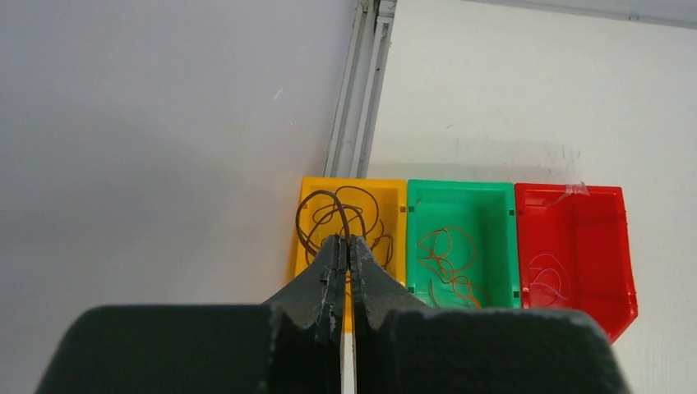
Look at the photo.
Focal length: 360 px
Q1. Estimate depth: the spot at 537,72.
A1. Approx. 51.6cm.

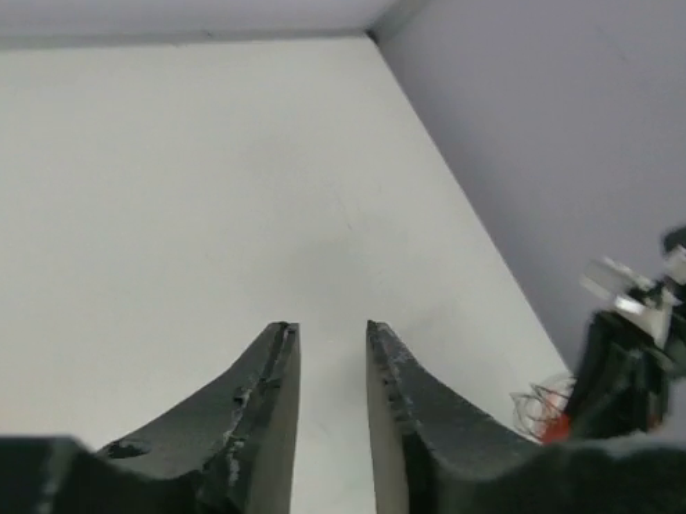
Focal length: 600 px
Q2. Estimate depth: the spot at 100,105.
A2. Approx. 61.2cm.

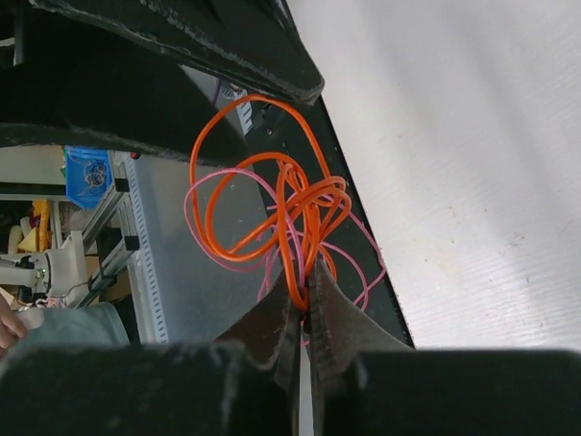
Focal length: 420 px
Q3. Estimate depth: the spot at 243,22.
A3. Approx. 12.8cm.

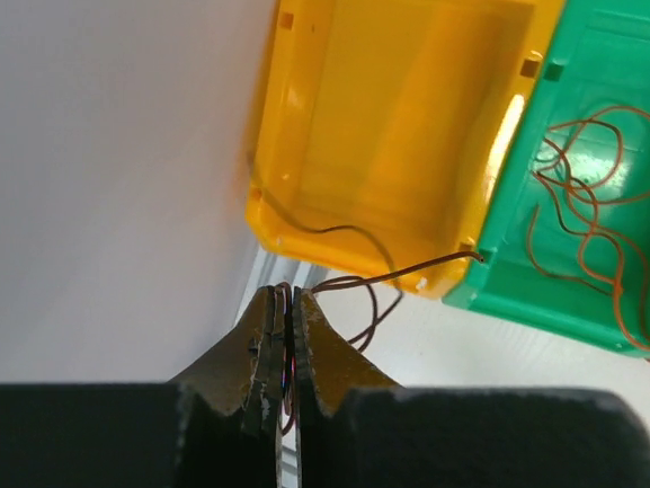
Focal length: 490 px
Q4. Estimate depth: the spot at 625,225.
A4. Approx. 29.8cm.

